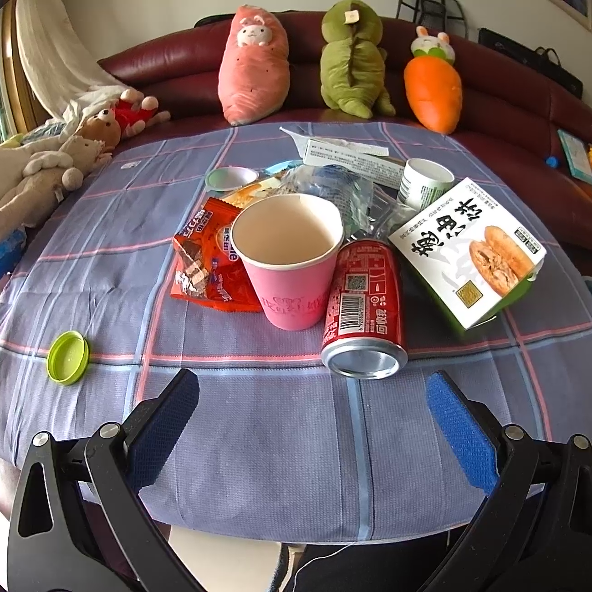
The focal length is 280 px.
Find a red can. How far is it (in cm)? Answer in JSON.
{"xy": [365, 310], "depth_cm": 17.4}
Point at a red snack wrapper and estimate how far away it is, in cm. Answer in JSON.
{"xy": [203, 260], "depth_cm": 19.5}
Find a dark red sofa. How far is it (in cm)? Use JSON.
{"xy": [524, 132], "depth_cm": 85.3}
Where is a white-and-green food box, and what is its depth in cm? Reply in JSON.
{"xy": [470, 251], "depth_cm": 18.2}
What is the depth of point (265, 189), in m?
0.267
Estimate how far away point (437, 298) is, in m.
0.188
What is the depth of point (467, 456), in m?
0.068
